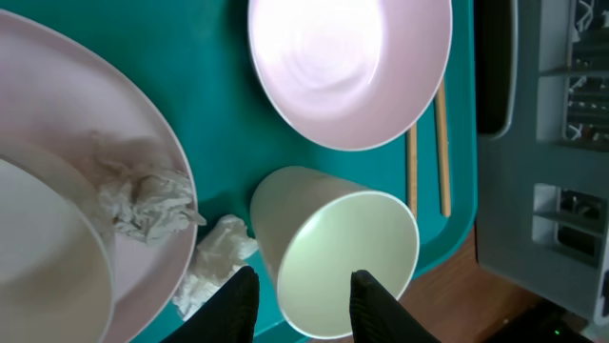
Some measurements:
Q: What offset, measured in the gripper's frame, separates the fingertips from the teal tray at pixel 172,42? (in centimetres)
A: 6.9 left; 6.2 up; 10.3 forward
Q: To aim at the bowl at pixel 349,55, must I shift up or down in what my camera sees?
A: up
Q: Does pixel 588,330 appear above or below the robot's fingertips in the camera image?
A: below
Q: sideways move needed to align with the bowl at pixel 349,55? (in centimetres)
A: 2.9 right
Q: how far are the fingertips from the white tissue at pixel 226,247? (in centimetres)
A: 9.4
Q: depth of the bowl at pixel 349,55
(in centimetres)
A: 20.0
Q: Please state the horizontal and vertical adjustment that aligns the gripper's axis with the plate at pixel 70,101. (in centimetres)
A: 11.0 left; 3.9 up
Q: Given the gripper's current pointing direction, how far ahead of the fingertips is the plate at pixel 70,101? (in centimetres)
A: 7.3
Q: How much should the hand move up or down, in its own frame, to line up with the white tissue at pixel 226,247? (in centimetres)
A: 4.5 down
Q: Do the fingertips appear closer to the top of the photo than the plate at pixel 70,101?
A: no
